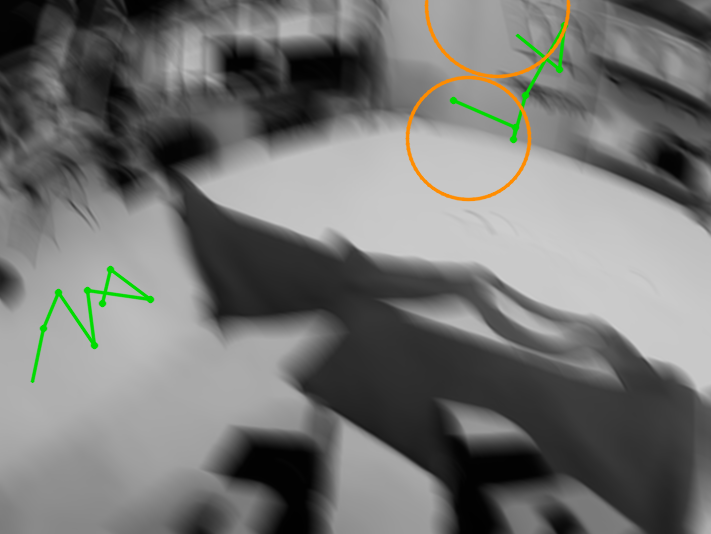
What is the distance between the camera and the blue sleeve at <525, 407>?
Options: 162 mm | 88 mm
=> 162 mm
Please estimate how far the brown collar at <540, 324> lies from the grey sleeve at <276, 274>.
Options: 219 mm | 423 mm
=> 219 mm
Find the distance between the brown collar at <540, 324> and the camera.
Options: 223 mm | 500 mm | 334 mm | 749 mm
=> 223 mm
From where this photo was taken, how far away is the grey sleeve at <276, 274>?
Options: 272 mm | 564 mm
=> 272 mm
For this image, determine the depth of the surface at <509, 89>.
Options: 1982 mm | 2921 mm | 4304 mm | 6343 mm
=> 1982 mm
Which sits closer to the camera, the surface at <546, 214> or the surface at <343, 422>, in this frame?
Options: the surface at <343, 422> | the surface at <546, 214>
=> the surface at <343, 422>
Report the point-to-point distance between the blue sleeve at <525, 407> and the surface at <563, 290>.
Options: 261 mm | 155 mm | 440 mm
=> 155 mm
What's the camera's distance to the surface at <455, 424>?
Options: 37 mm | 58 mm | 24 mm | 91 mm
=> 91 mm
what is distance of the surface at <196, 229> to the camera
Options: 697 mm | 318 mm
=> 318 mm
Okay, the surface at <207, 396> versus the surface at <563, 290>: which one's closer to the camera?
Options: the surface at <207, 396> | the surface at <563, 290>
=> the surface at <207, 396>
